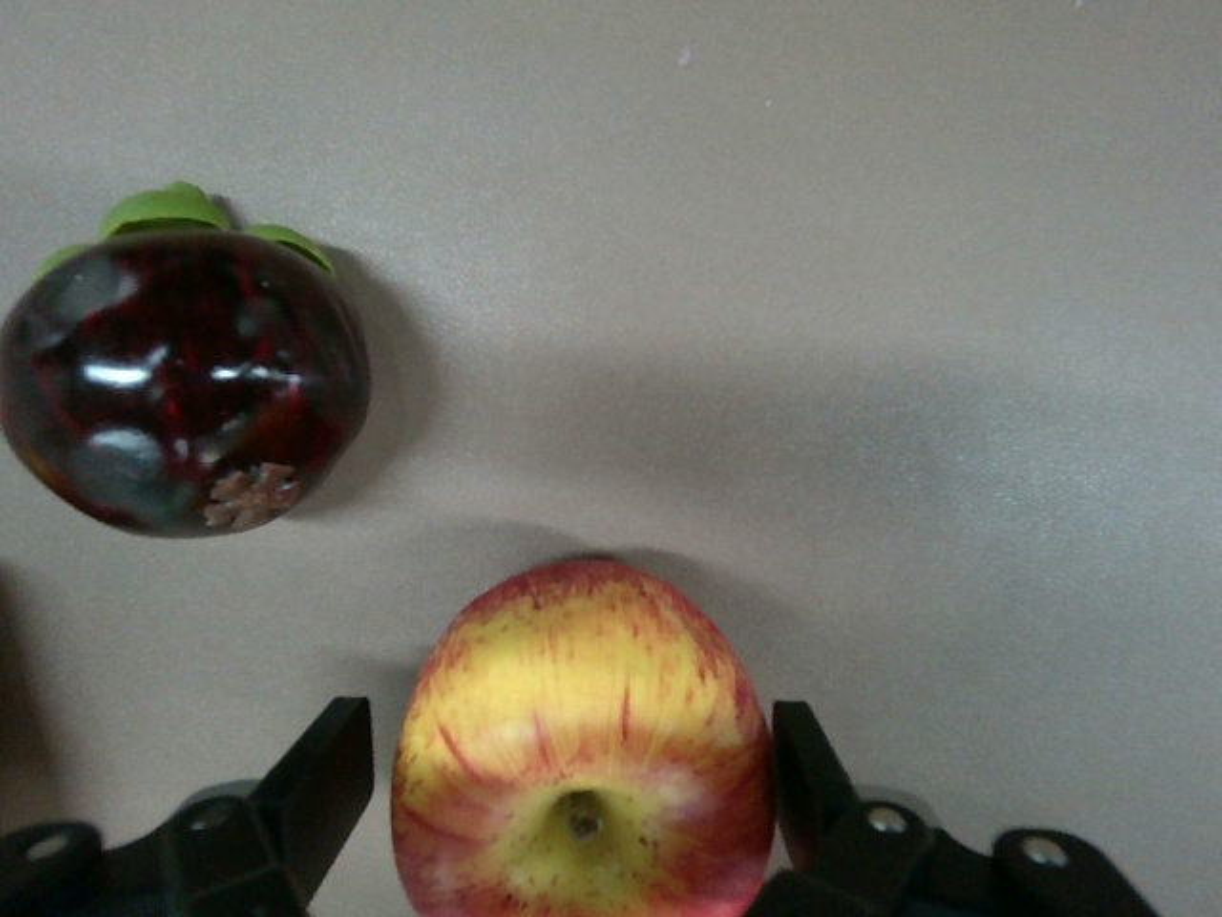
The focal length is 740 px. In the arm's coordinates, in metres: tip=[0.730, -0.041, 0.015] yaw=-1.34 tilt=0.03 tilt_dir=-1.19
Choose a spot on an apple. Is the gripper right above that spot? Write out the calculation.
Apple: at (583, 763)
Going straight down, the gripper lands at: (570, 746)
Error right in the image ≈ 0.004 m
Error up in the image ≈ 0.020 m (as if seen from straight overhead; perspective puts the point's pixel below the landing spot)
Image right, in the arm's axes = (cos(yaw), sin(yaw)) = (cos(-1.34), sin(-1.34)) = (0.229, -0.973)
Image up, in the arm's axes = (-sin(yaw), cos(yaw)) = (0.973, 0.229)
Move = error right * image right + error up * image up = 0.004 * (0.229, -0.973) + 0.020 * (0.973, 0.229) = (0.020, 0.001) m
New position = tip + move = (0.730, -0.041) + (0.020, 0.001) = (0.750, -0.040) m
Length of the move = sqrt(0.020^2 + 0.001^2) = 0.02002 m
Lined up (within 0.02 m)? 0.02002 >= 0.02, so no
